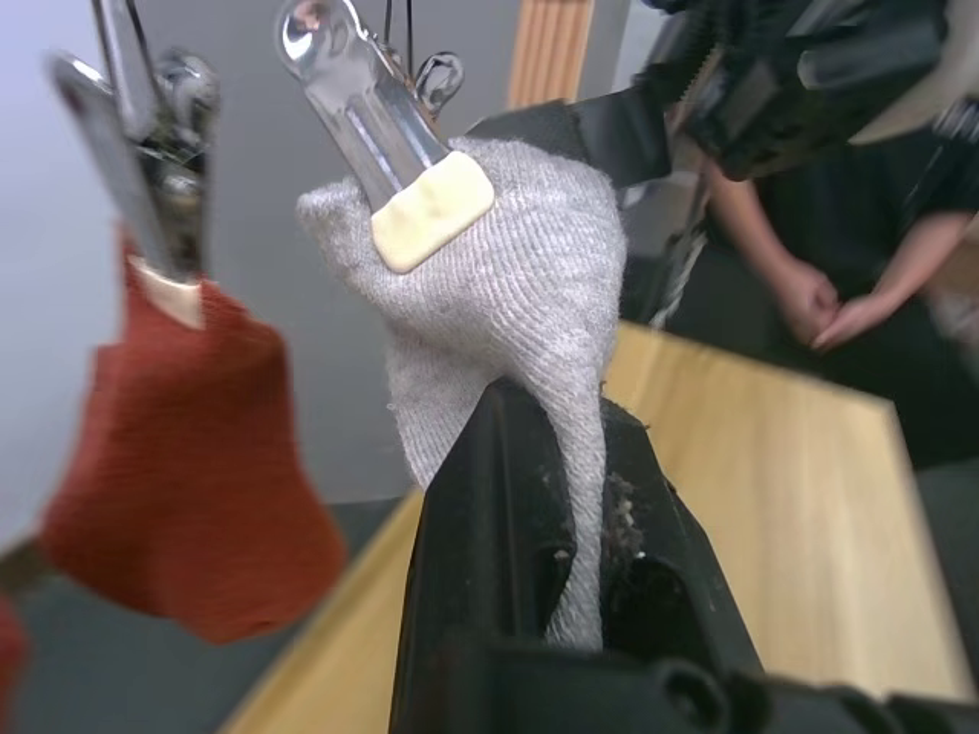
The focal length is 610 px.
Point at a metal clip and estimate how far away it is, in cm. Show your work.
Position in the image: (358, 90)
Opposite edges: (319, 114), (399, 66)
Size in the image = √((399 − 319)² + (114 − 66)²) = 93 px
Actual size ≈ 1.7 cm
Distance from the camera = focal length × actual size ÷ size in the image = 610 × 1.7 ÷ 93 = 11.2 cm
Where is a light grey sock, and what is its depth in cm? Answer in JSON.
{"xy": [514, 302], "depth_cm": 8.2}
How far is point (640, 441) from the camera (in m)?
0.075
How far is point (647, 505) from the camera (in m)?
0.066
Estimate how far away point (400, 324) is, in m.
0.108
